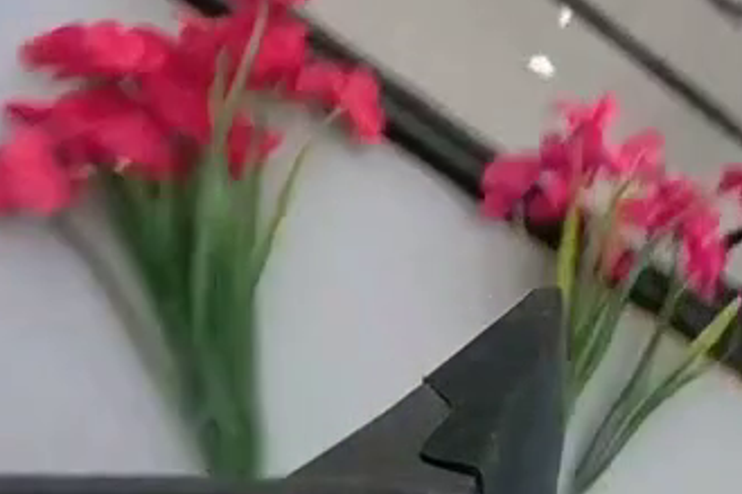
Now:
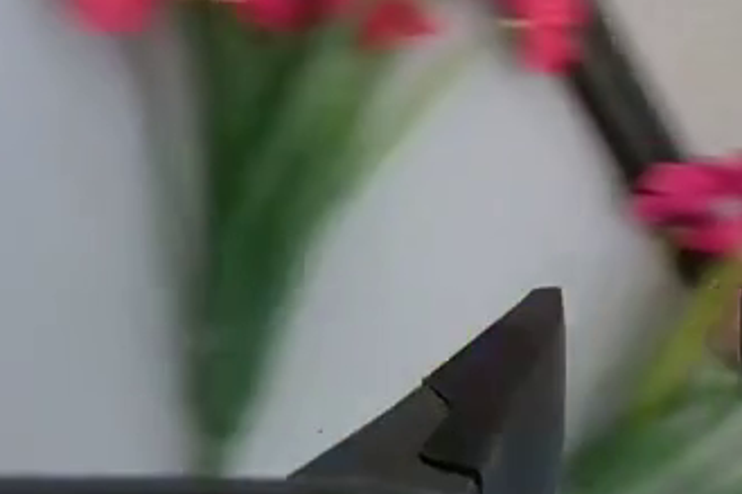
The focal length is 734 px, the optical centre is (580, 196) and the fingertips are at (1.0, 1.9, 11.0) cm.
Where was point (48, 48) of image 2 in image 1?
[4, 248]
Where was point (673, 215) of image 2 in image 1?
[511, 201]
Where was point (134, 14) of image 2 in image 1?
[62, 198]
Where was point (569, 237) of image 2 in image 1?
[447, 251]
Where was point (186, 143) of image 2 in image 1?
[130, 279]
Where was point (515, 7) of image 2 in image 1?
[330, 103]
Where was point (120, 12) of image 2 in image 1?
[51, 199]
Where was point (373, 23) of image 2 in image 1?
[236, 149]
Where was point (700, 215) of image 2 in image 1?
[530, 190]
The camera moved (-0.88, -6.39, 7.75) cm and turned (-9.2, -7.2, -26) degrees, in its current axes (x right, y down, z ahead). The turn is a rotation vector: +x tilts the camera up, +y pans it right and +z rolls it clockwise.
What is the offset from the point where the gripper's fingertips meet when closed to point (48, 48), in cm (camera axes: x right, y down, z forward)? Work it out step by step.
In image 1: (4, 248)
Lens distortion: small
With the camera's turn undone = (4, 248) rotated by (9.2, 7.2, 26) degrees = (183, -90)
Shift in y = -90 - 48 = -138 px
Pixels from centre = -90 - 196 = -286 px
Depth = (focal length * move down - pixels from centre * move ahead) / shift = (734 * (-6.39) - (-286) * 7.75) / (-138) = (-4690.26 - (-2216.5)) / (-138) = -2473.76 / (-138) = 17.9 cm
Right of the camera: about -13.2 cm
Down from the camera: about -3.7 cm
Offset = (right, down, depth) - fingertips = (-13.2, -3.7, 17.9) - (1.0, 1.9, 11.0) = (-14.2, -5.6, 6.9) cm
Would the fingertips close on that exact spot? no
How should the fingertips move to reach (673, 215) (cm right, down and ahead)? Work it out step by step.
In image 1: (511, 201)
Lens distortion: small
With the camera's turn undone = (511, 201) rotated by (9.2, 7.2, 26) degrees = (632, 76)
Shift in y = 76 - 215 = -139 px
Pixels from centre = 76 - 196 = -120 px
Depth = (focal length * move down - pixels from centre * move ahead) / shift = (734 * (-6.39) - (-120) * 7.75) / (-139) = (-4690.26 - (-930)) / (-139) = -3760.26 / (-139) = 27.1 cm
Right of the camera = (x - centre x) * depth / focal length = (673 - 580) * 27.1 / 734 = 3.4 cm
Down from the camera = (y - centre y) * depth / focal length = (215 - 196) * 27.1 / 734 = 0.7 cm
Offset = (right, down, depth) - fingertips = (3.4, 0.7, 27.1) - (1.0, 1.9, 11.0) = (2.4, -1.2, 16.1) cm
Would the fingertips close on that exact spot? no
